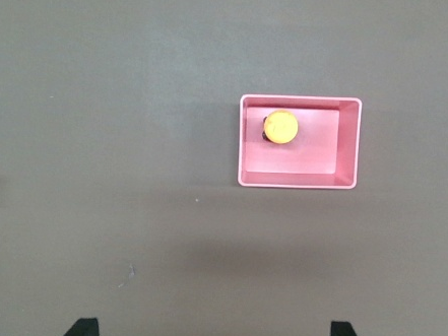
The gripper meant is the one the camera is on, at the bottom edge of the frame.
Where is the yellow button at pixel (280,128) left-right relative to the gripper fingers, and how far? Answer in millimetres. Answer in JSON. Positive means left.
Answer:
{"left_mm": -56}
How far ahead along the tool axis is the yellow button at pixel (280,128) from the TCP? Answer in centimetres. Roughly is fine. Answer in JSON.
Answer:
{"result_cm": 30}
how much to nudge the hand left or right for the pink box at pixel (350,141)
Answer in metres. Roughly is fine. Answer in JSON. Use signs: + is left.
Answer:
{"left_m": -0.15}
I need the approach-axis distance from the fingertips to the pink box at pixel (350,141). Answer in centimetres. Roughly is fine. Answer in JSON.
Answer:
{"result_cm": 34}
